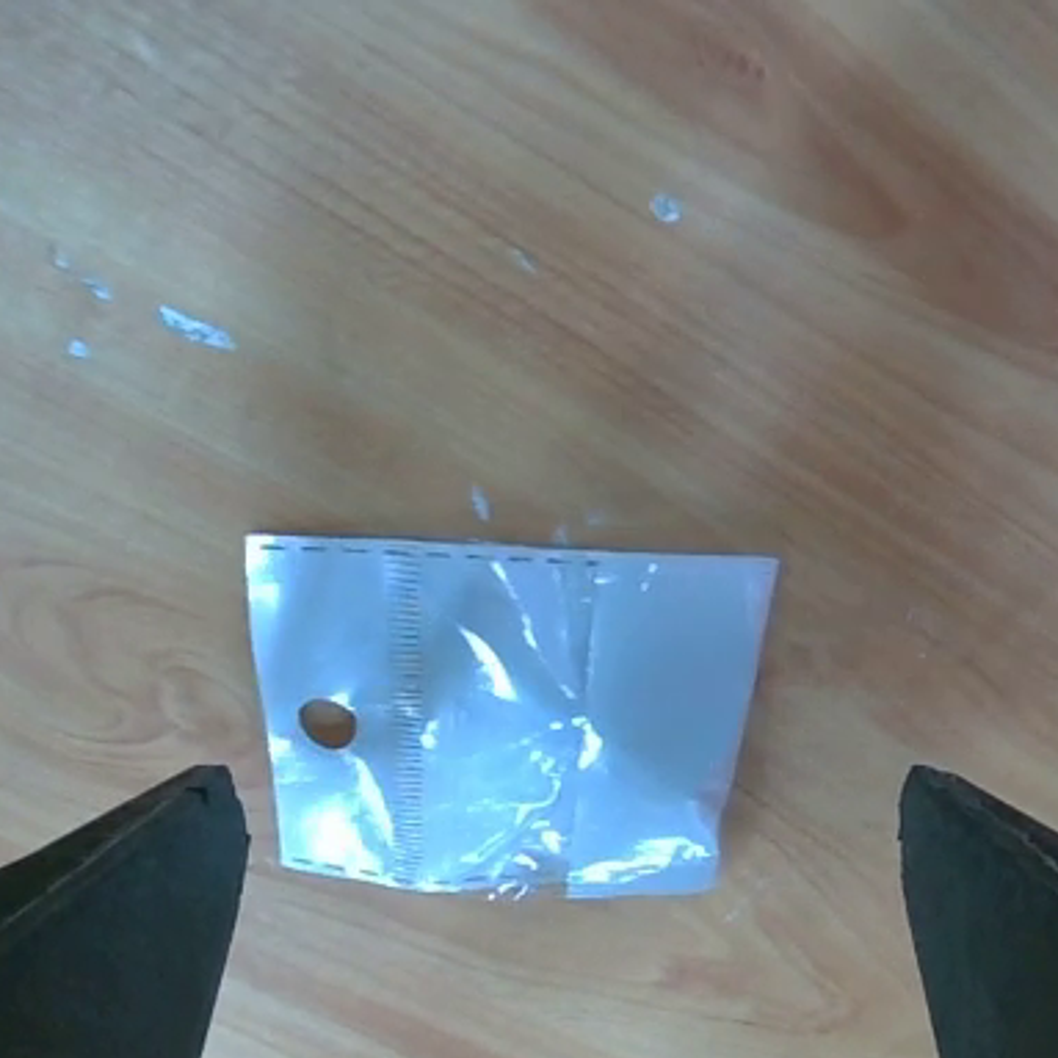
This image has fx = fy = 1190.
<question>Estimate the distance between the camera and the white packet. Use inches. Answer in a sentence.</question>
<answer>I'd estimate 6.1 in.</answer>
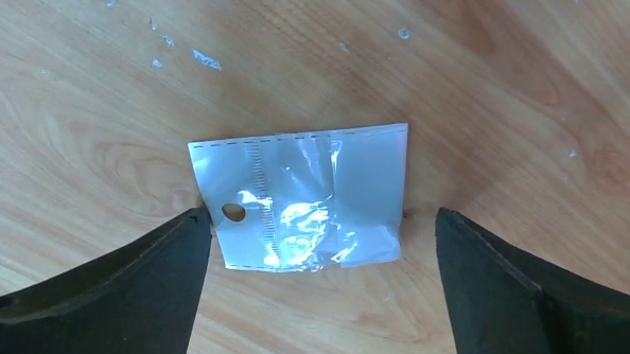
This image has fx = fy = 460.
<question>Estimate the distance between the camera and the white packet. Use inches. Answer in a sentence.</question>
<answer>I'd estimate 5.6 in.</answer>
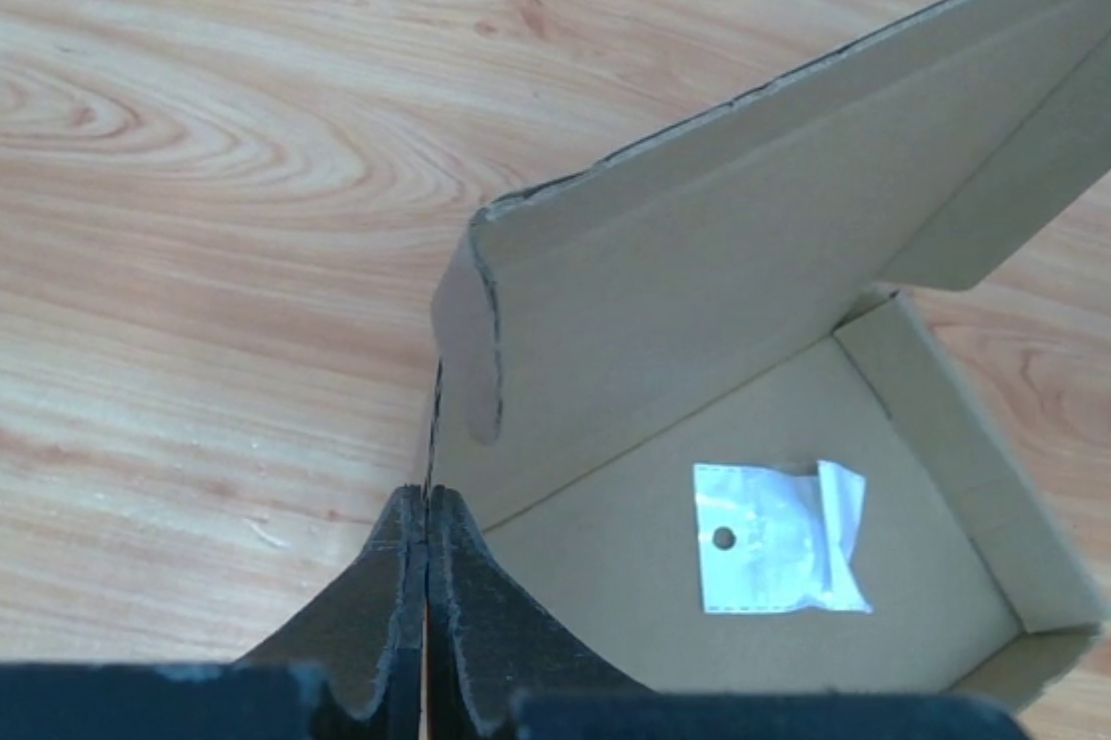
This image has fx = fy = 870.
<question>Estimate the distance between the camera and the cardboard at pixel 685,298. Use inches. Answer in a sentence.</question>
<answer>I'd estimate 7.3 in.</answer>
